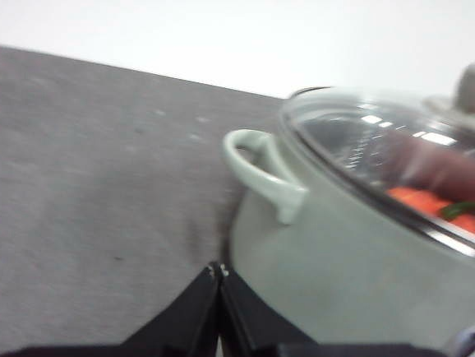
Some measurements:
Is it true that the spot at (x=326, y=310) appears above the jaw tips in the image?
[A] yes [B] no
B
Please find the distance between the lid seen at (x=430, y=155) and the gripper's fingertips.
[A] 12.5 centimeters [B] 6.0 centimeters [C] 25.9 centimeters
C
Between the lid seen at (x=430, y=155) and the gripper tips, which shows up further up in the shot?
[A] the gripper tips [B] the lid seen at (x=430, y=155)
B
